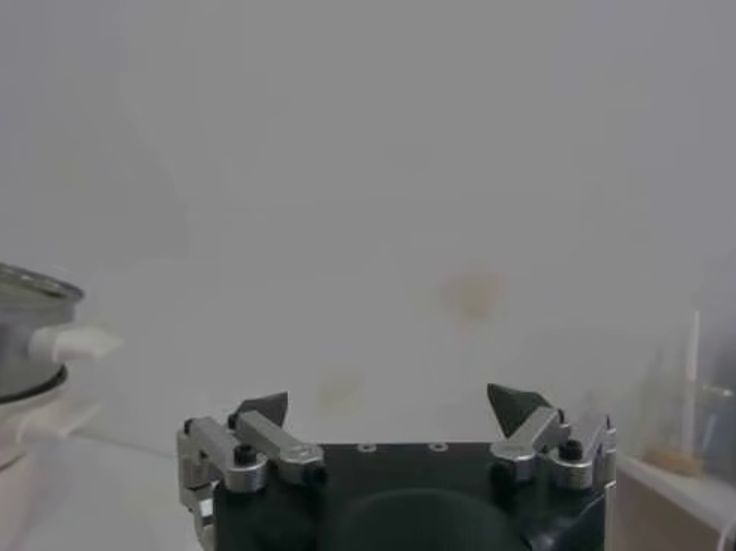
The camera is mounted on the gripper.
- In this image, is the spot at (348, 232) over 100 centimeters away from the camera? Yes or no?
- No.
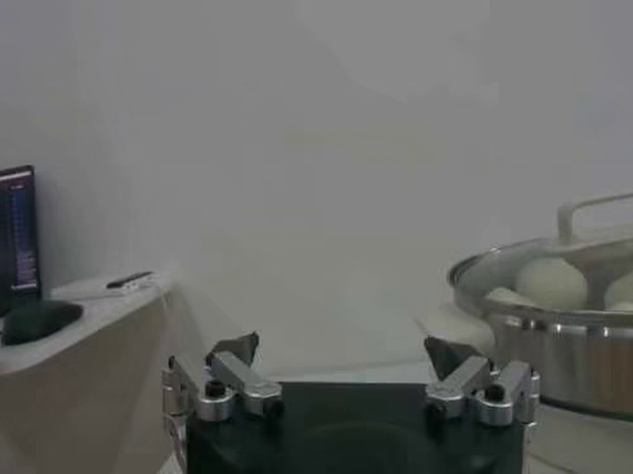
- In this image, is the spot at (177, 117) over 40 centimeters away from the camera? Yes or no?
- Yes.
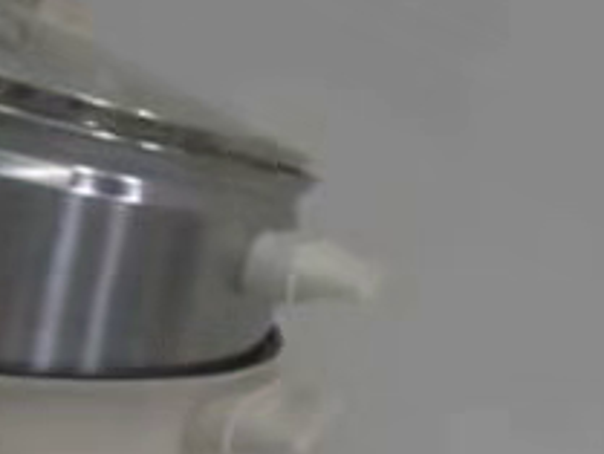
- In this image, is the spot at (186, 160) over 10 centimeters away from the camera? Yes or no?
- Yes.
